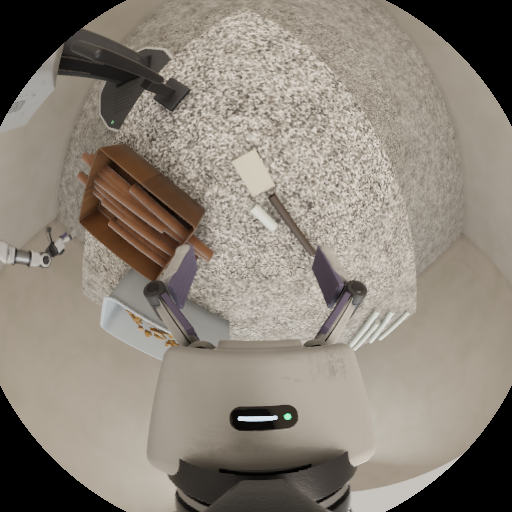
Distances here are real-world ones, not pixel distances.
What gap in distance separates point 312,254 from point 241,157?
0.291 meters

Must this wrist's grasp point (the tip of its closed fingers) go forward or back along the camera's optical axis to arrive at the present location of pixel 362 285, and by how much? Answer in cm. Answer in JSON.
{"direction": "back", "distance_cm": 4.4}

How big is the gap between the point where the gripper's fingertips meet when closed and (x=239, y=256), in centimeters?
32.5

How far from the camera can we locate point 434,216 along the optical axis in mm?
1147

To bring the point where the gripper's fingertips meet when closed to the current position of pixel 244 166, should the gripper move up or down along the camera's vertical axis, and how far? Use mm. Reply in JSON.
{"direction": "up", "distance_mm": 182}

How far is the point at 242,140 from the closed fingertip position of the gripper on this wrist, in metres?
0.275

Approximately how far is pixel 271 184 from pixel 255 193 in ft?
0.129

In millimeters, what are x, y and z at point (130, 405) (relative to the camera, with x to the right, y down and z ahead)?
(-1120, 1334, 826)

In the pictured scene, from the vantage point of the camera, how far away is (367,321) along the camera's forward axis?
68.8 centimetres

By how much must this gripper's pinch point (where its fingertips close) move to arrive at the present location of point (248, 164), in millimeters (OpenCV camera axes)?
(-15, -185, 179)

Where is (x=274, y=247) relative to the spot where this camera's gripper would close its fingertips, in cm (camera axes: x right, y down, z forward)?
(4.8, -2.3, 30.7)

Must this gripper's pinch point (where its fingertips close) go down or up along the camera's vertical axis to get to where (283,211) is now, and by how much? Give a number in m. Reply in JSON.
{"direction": "up", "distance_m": 0.097}

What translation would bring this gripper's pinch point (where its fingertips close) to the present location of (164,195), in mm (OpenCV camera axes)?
(-171, -114, 143)

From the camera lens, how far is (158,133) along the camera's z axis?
0.854 ft

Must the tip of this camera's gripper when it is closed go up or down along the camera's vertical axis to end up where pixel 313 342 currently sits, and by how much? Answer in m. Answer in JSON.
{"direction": "down", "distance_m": 0.037}

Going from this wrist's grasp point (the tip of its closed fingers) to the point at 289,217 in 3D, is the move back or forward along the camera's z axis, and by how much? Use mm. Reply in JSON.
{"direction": "forward", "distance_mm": 237}

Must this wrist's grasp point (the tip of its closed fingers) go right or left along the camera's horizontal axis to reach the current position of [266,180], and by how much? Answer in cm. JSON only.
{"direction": "right", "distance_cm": 2.2}

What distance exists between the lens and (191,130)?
0.267 metres

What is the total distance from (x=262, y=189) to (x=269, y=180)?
0.081 ft

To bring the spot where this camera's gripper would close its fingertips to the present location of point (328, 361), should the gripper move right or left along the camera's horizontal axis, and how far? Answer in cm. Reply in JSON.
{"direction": "right", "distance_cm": 2.5}
